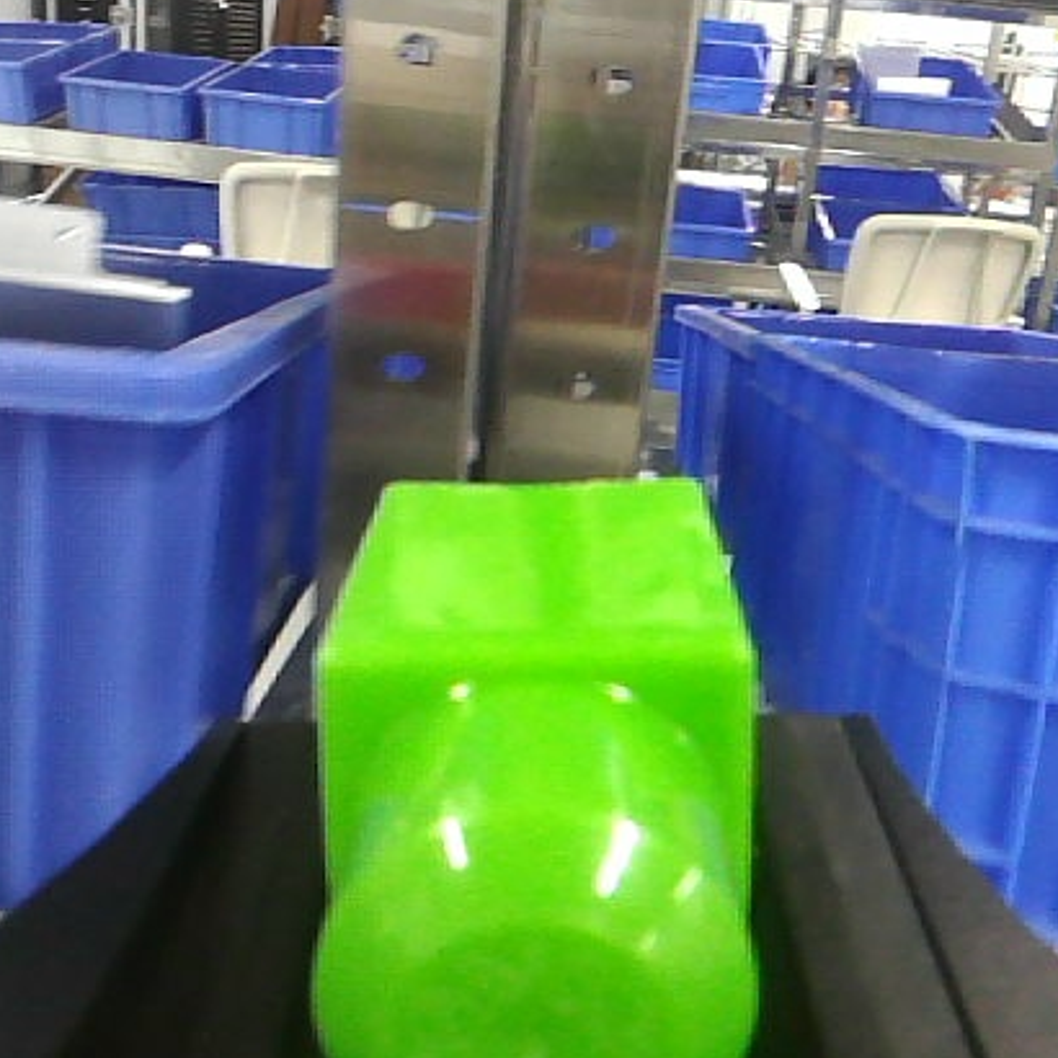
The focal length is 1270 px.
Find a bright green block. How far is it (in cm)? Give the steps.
Pixel: (540, 669)
Opposite edges: (326, 798), (752, 798)
Apparent span = 752 - 326 = 426 px
Real span ~ 3.0 cm
Distance from the camera = focal length * real span / apparent span = 1270 * 3.0 / 426 = 8.9 cm
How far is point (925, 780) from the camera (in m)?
0.40
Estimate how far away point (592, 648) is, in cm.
9.0
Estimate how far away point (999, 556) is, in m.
0.37
